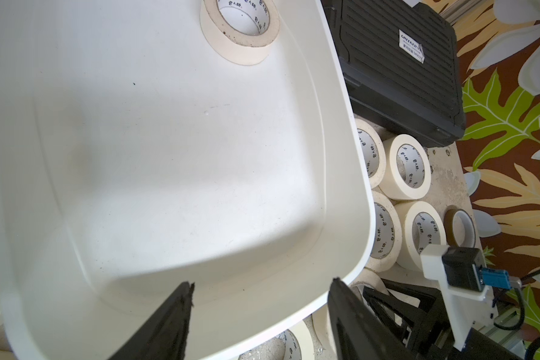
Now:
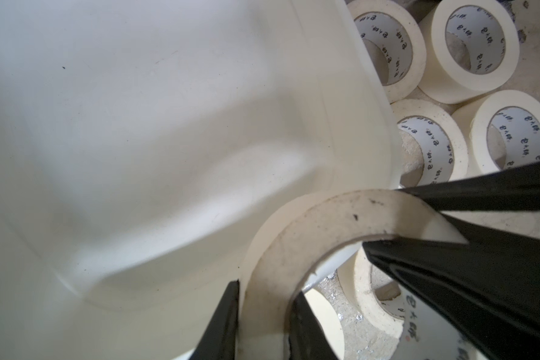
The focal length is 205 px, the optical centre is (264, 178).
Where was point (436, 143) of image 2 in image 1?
[384, 224]
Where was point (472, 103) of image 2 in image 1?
[405, 204]
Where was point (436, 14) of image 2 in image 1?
[393, 143]
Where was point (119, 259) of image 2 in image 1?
[136, 263]
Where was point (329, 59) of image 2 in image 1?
[338, 154]
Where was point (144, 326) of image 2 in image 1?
hidden
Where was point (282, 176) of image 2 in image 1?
[285, 221]
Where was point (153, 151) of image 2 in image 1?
[192, 174]
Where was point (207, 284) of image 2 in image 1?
[216, 300]
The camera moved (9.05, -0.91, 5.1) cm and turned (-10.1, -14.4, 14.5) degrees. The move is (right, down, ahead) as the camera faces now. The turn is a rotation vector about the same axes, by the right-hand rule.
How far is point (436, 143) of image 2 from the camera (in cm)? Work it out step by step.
Match in image 1: (384, 224)
Lens distortion: small
With the camera's turn undone = (384, 224) rotated by (10.1, 14.4, -14.5) degrees = (470, 148)
Shift in x = 470 − 436 = 34 px
Pixels from centre = 470 − 264 = 206 px
Depth = (focal length × move right − pixels from centre × move ahead) / shift = (205 × 9.05 − 206 × 5.1) / 34 = (1855.25 − 1050.6) / 34 = 804.65 / 34 = 23.7 cm
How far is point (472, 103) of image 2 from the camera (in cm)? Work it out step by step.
Match in image 1: (405, 204)
Lens distortion: small
With the camera's turn undone = (405, 204) rotated by (10.1, 14.4, -14.5) degrees = (499, 116)
Shift in x = 499 − 472 = 27 px
Pixels from centre = 499 − 264 = 235 px
Depth = (focal length × move right − pixels from centre × move ahead) / shift = (205 × 9.05 − 235 × 5.1) / 27 = (1855.25 − 1198.5) / 27 = 656.75 / 27 = 24.3 cm
